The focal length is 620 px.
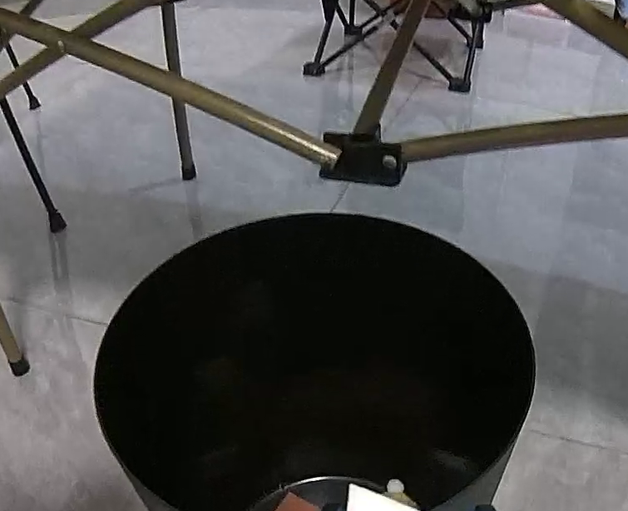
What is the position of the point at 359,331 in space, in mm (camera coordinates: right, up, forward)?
(31, -52, 422)

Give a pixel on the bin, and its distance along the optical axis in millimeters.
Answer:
[317,374], 452 millimeters

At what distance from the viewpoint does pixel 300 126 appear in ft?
3.613

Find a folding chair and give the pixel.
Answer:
(393, 9)

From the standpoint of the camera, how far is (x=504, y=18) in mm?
1689

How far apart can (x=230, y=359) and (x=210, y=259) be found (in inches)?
3.21

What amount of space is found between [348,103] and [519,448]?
79.7cm

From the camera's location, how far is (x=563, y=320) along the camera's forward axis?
27.12 inches

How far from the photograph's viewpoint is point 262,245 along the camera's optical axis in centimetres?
38.4

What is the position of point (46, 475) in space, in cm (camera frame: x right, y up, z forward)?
(-27.8, -20.5, 55.4)

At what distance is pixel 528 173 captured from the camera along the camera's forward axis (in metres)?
0.959

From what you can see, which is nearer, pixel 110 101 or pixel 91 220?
pixel 91 220

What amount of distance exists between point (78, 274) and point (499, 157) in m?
0.680

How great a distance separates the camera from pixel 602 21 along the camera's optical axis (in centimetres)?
25.3

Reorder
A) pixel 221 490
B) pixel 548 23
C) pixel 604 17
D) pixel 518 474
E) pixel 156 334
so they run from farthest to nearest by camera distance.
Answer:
pixel 548 23 > pixel 518 474 > pixel 221 490 > pixel 156 334 > pixel 604 17

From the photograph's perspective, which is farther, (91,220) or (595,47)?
(595,47)

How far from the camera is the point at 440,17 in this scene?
1.605 meters

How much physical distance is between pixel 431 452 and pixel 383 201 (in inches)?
20.03

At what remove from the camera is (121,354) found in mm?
318
